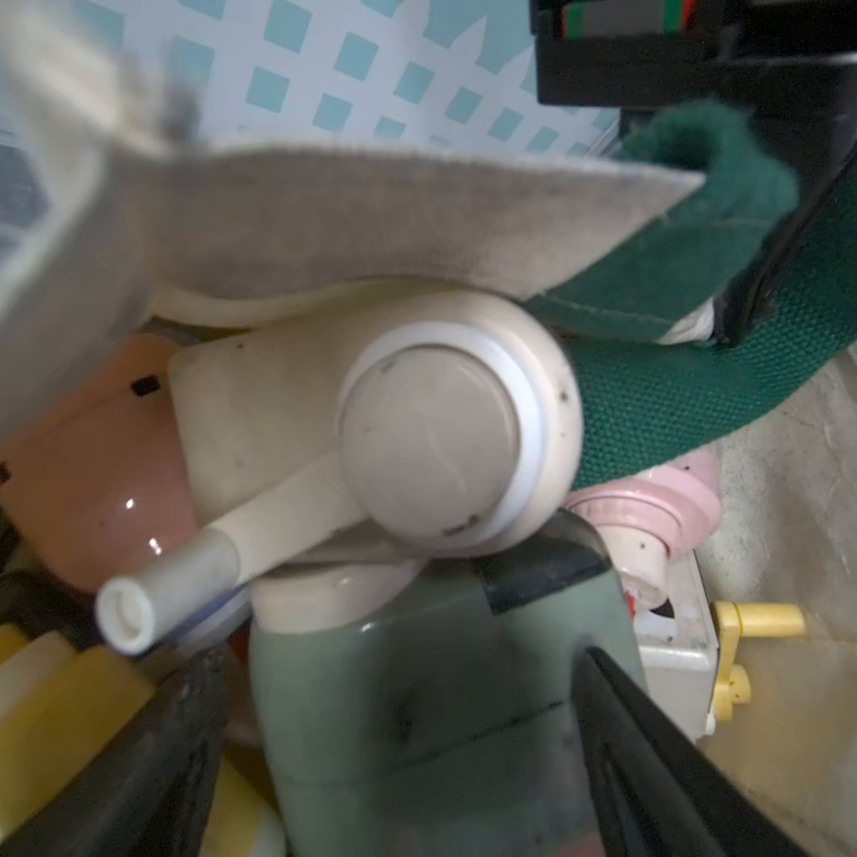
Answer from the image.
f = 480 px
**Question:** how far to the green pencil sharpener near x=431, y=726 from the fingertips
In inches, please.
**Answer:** I estimate 0.4 inches.

